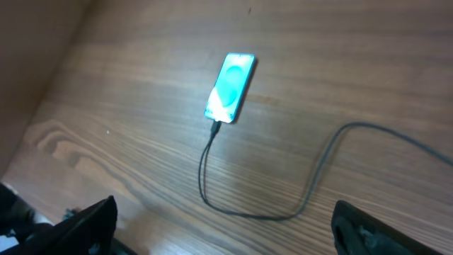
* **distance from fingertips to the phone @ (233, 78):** 16 in
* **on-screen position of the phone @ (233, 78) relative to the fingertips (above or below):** above
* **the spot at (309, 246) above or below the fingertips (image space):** below
